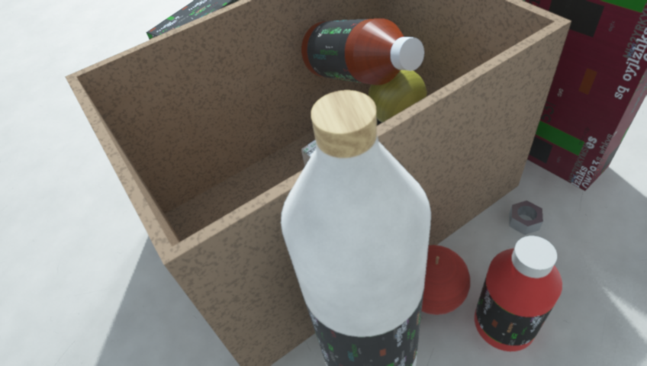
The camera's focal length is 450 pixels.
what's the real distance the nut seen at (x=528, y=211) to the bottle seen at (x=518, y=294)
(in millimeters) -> 186 mm
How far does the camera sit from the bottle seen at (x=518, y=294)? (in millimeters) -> 361 mm
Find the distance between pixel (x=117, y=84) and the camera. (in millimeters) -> 452 mm
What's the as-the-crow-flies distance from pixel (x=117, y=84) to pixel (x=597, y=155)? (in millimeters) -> 512 mm
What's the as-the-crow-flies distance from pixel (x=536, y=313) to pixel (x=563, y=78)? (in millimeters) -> 253 mm
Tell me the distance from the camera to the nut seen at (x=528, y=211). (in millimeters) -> 519 mm
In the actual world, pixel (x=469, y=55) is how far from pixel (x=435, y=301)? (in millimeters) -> 268 mm
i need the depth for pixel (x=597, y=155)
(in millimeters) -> 496 mm
